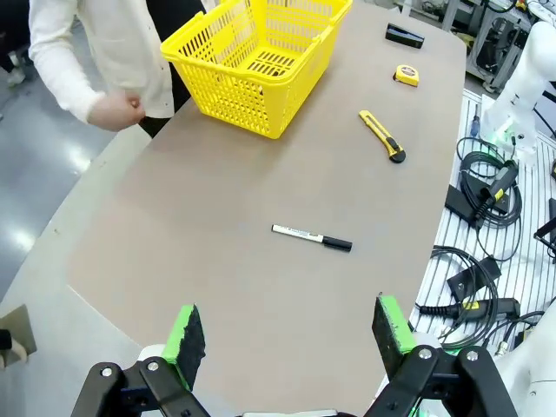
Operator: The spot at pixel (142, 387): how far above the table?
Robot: 39.2 centimetres
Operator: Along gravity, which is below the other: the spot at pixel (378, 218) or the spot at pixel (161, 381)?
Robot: The spot at pixel (378, 218)
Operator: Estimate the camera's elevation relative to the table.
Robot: 49.2 centimetres
